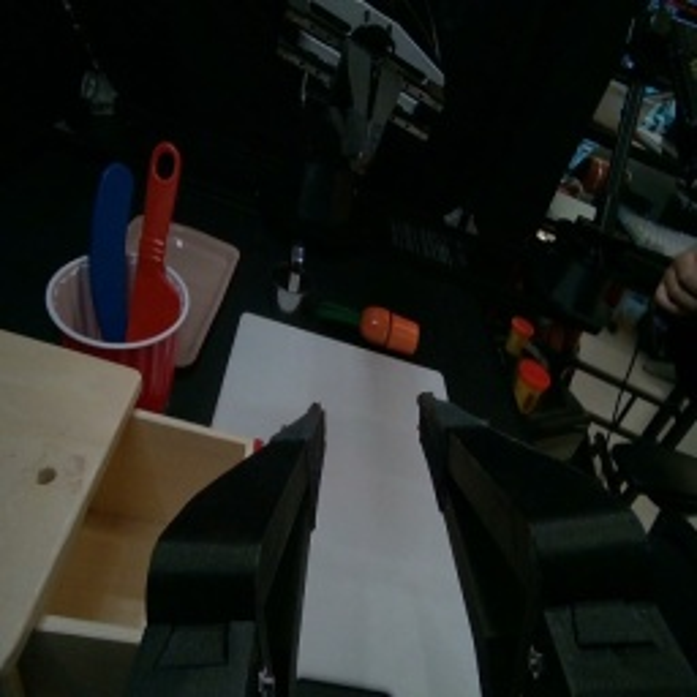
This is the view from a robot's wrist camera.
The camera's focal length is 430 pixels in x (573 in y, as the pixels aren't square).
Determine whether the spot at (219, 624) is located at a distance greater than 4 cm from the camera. Yep.
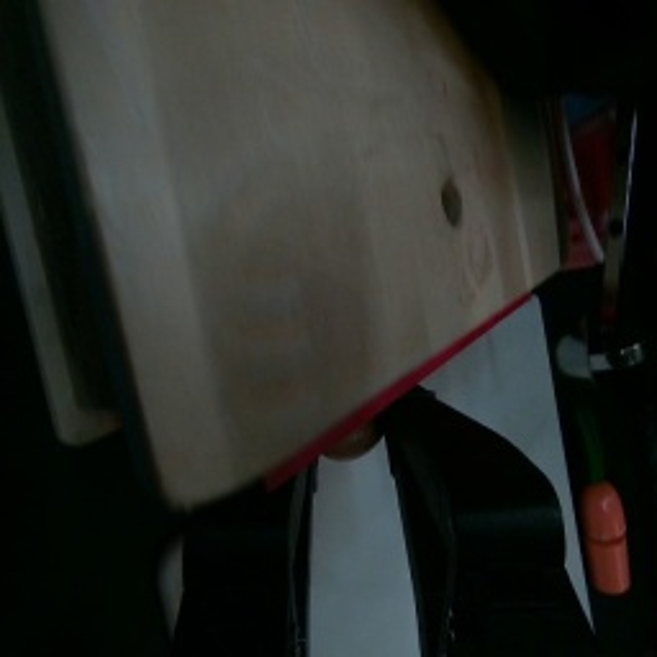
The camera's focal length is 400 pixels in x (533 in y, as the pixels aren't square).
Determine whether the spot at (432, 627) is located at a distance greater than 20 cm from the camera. Nope.
